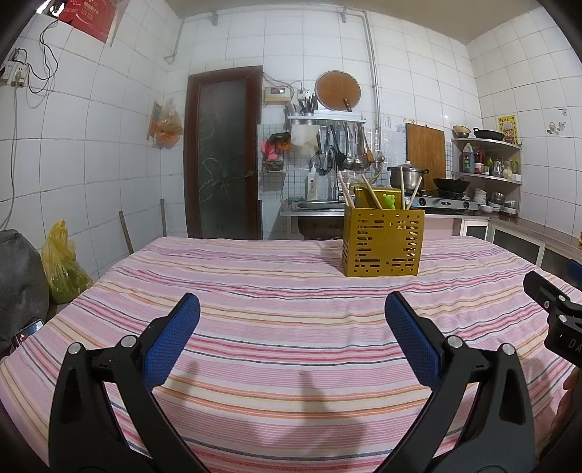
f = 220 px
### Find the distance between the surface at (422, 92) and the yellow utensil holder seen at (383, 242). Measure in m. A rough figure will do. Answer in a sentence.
The Euclidean distance from the surface at (422, 92) to the yellow utensil holder seen at (383, 242) measures 1.99 metres.

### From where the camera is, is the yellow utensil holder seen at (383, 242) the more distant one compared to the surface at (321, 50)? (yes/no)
No.

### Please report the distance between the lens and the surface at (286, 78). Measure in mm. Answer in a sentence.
The distance from the camera to the surface at (286, 78) is 1501 millimetres.

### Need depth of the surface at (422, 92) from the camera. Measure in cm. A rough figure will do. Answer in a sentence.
The camera sees the surface at (422, 92) at a depth of 150 centimetres.

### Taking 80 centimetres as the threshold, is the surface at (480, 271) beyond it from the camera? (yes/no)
No.

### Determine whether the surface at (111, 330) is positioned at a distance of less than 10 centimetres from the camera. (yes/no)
No.

